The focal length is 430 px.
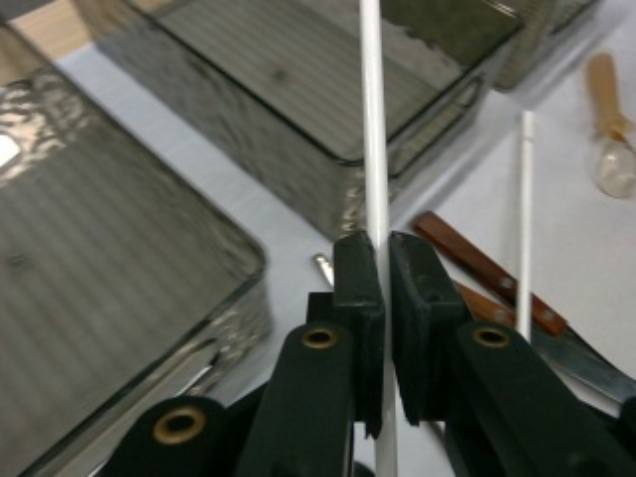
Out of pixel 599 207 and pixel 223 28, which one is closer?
pixel 599 207

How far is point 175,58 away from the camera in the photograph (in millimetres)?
239

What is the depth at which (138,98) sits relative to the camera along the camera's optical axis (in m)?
0.308

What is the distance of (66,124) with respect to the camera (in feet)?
0.937

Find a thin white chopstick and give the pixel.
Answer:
(374, 140)

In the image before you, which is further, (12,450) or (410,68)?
(410,68)

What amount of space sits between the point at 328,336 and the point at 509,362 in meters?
0.028

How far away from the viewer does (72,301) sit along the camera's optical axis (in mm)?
234

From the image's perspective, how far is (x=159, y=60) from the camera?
10.15 inches

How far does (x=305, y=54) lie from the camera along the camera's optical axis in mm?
330

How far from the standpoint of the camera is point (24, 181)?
27.0 centimetres

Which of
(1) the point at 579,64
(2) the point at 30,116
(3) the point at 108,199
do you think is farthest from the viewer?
(1) the point at 579,64

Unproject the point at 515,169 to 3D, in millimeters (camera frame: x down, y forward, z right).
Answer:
(-46, 282, 133)

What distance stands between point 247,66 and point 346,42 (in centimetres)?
8.0

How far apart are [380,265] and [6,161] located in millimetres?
278

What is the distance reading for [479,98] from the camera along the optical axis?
26.8cm

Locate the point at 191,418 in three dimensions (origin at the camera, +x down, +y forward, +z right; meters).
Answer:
(0.024, 0.059, -0.017)

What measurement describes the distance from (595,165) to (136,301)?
0.992ft
